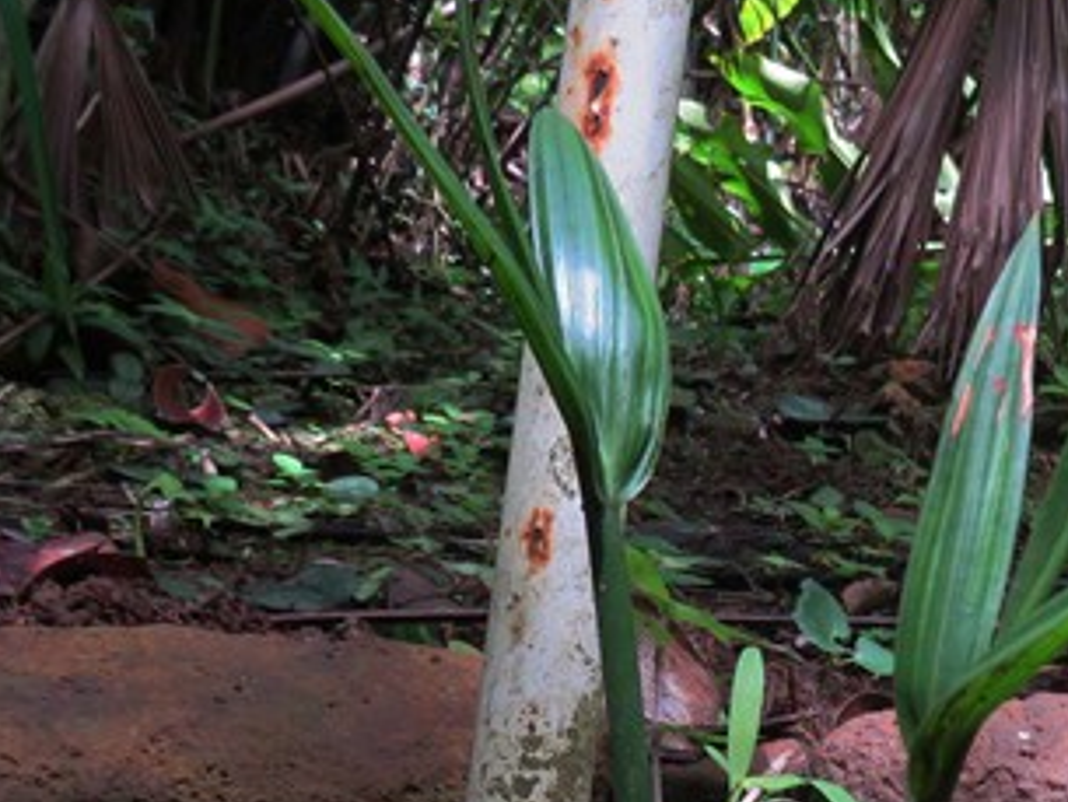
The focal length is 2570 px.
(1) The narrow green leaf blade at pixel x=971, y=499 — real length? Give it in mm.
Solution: 124 mm
